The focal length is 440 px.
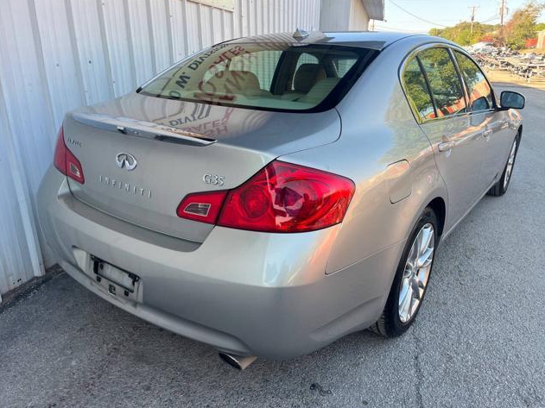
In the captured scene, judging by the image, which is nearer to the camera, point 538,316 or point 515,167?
point 538,316

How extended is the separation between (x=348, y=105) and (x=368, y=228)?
0.58 meters

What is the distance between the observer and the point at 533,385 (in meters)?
2.14

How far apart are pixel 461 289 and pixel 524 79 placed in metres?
28.4

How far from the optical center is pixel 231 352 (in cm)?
173

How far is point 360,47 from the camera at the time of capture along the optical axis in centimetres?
243

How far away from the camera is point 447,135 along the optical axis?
2.58m

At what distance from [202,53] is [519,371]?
2643mm

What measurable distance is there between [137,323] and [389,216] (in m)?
1.53

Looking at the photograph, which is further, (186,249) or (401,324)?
(401,324)

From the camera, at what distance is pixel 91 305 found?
2652mm

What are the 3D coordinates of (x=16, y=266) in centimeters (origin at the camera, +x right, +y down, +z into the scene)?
(-165, 40, 283)

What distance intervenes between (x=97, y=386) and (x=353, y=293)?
1.27 metres

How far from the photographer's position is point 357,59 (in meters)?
2.32

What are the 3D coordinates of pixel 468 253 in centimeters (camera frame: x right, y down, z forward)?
(158, 40, 354)

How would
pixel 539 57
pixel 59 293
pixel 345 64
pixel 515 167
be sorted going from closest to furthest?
pixel 345 64 < pixel 59 293 < pixel 515 167 < pixel 539 57

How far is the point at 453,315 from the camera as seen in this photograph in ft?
8.80

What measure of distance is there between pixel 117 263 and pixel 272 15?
5.96 m

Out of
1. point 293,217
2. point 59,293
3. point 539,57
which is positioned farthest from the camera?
point 539,57

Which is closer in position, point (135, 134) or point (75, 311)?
point (135, 134)

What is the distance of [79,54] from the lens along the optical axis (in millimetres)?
3126

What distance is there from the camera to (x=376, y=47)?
7.91ft

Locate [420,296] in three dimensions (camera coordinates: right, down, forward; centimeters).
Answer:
(88, 55, 261)
